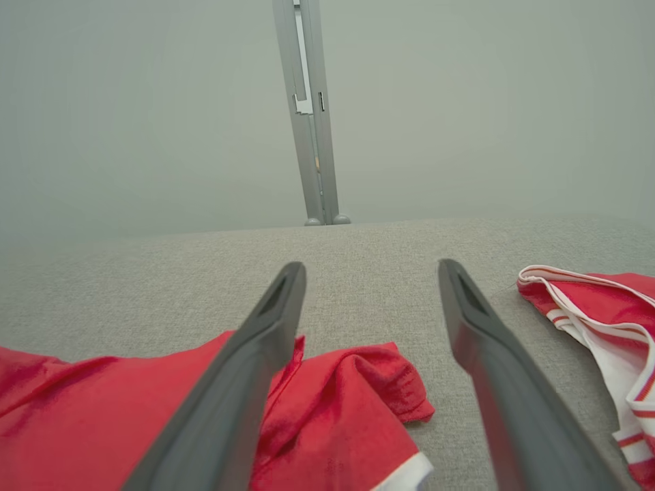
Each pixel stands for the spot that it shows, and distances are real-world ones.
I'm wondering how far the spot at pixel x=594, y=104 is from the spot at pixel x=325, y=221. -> 614 millimeters
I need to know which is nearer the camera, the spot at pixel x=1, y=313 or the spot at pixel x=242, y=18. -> the spot at pixel x=1, y=313
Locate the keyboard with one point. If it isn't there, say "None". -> None
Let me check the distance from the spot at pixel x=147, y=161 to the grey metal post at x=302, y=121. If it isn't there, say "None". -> 338 millimeters
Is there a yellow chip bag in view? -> no
